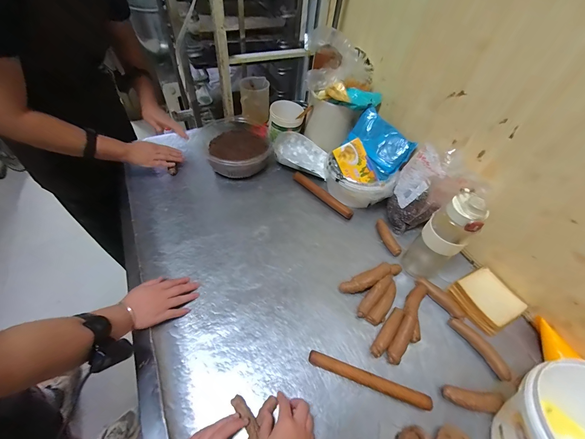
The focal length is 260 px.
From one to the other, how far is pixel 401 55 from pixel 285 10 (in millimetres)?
567

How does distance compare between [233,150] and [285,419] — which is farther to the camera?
[233,150]

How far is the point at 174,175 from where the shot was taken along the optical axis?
88.5cm

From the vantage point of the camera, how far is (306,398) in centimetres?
51.6

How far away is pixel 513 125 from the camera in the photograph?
0.546 m

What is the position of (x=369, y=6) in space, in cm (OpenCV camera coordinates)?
(23.0, -63.7, 79.4)

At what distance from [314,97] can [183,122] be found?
2.953 feet

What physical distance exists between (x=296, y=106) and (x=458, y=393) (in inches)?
34.63

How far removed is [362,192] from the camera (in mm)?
744

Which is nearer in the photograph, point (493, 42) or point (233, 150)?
point (493, 42)

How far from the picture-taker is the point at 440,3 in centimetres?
61.5

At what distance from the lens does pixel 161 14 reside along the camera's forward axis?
4.860ft

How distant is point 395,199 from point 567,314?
0.446 meters

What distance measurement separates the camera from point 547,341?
1.922 feet

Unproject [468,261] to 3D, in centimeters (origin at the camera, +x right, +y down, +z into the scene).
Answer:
(49.3, 11.7, 74.3)

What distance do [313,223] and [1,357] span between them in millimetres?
638

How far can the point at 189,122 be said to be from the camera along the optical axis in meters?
1.506

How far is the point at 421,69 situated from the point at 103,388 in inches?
62.55

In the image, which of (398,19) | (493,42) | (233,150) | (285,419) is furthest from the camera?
(233,150)

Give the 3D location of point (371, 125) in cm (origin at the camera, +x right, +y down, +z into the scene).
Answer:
(23.9, -28.4, 80.2)

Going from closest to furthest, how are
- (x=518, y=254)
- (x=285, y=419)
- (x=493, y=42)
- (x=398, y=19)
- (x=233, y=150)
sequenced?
(x=285, y=419)
(x=493, y=42)
(x=518, y=254)
(x=398, y=19)
(x=233, y=150)

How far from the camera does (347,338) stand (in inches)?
23.01

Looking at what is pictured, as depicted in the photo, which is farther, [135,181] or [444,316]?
[135,181]
